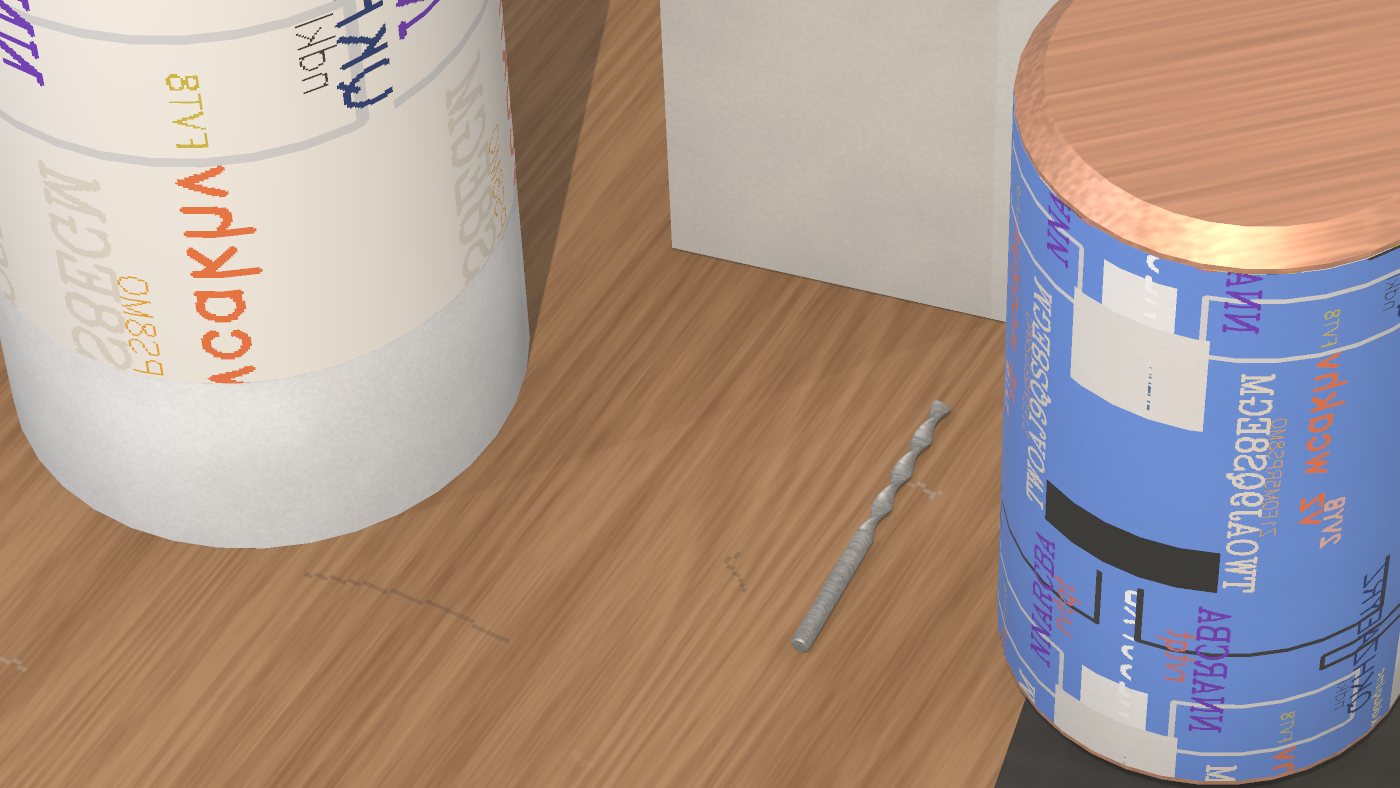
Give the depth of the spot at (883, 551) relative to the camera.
28.2 in

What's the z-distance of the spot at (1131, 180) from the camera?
23.6 in

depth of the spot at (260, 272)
26.5 in

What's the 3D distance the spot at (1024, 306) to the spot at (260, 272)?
4.8 in

